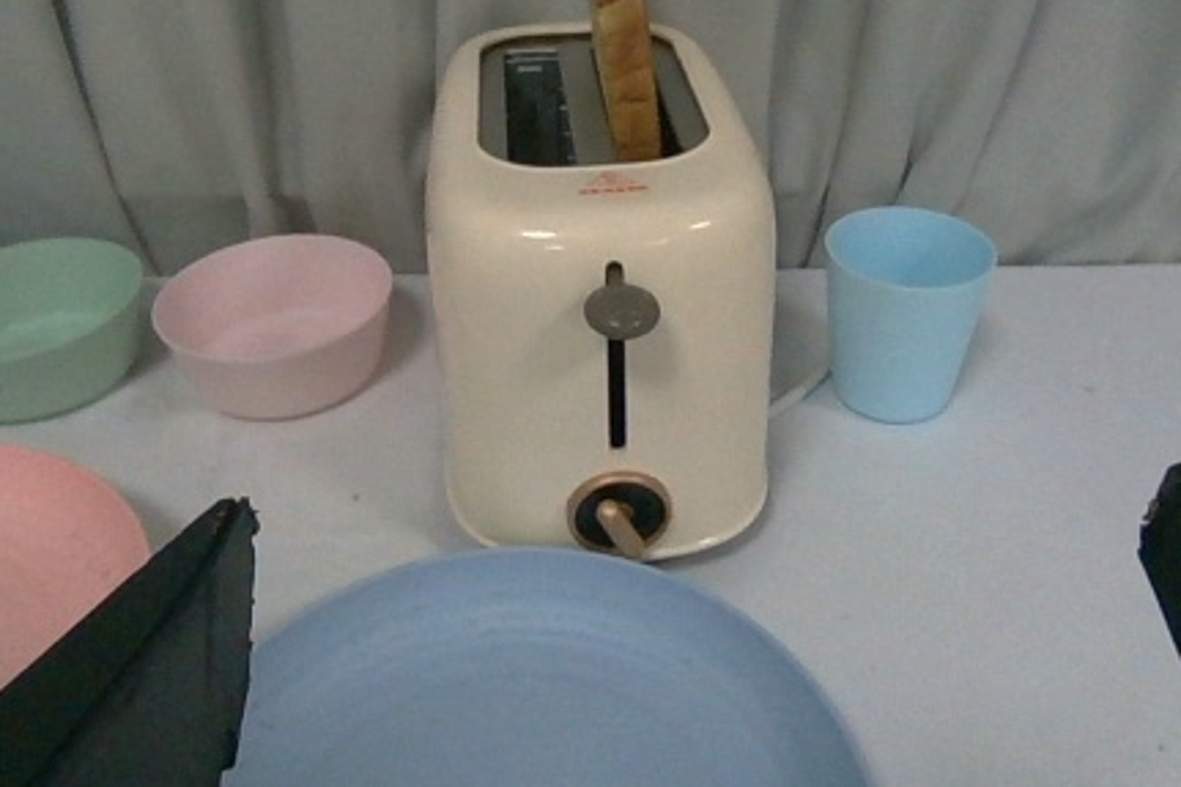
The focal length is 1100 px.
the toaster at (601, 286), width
Around 12.3 cm.

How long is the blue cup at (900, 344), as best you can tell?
Around 10.2 cm.

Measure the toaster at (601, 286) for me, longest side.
Around 18.5 cm.

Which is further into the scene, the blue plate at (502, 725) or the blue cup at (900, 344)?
The blue cup.

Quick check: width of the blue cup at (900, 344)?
Around 6.4 cm.

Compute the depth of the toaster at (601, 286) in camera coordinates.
Around 36.4 cm.

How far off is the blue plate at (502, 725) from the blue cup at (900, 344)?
Around 23.9 cm.

